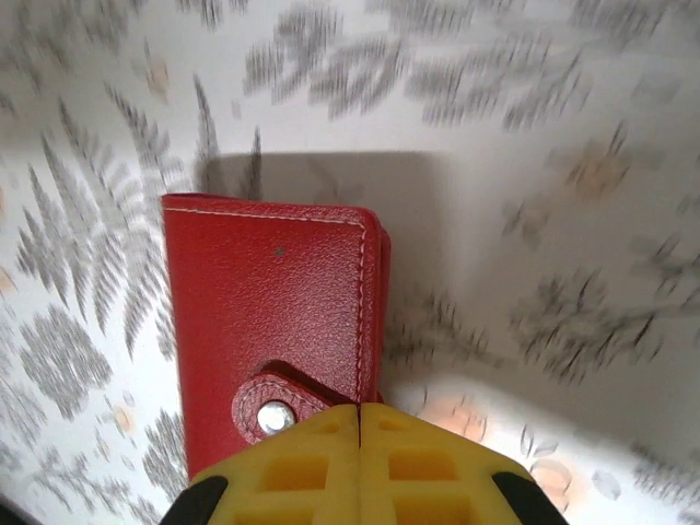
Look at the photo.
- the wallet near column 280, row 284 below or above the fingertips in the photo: above
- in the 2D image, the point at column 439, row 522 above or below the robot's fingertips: below
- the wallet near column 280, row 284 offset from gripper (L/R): 1.7 centimetres left
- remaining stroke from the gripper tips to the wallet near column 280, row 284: 1.5 centimetres
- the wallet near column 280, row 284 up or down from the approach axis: up
